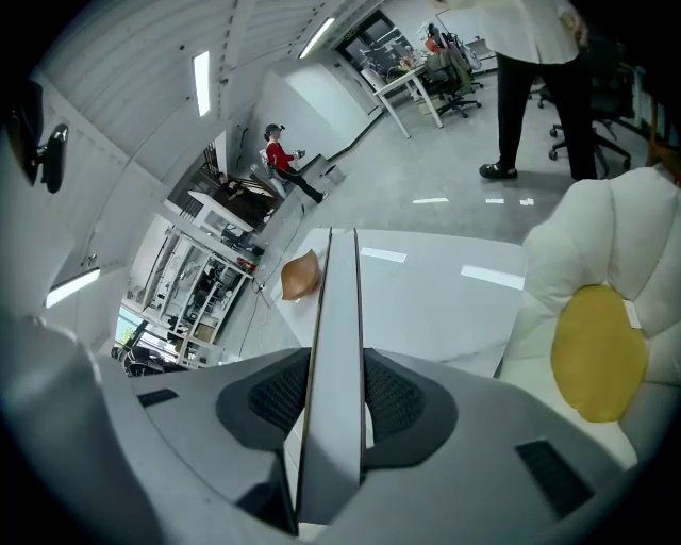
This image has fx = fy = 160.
How far away does the book at 335,351 sit from the point where this was shot?
A) 30 centimeters B) 9 centimeters C) 17 centimeters
B
Estimate the camera's range to the point at 325,128.
A) 312 centimeters B) 631 centimeters
A
Tell me the distance from the viewpoint to the point at 413,252.
A) 25 centimeters B) 42 centimeters
B
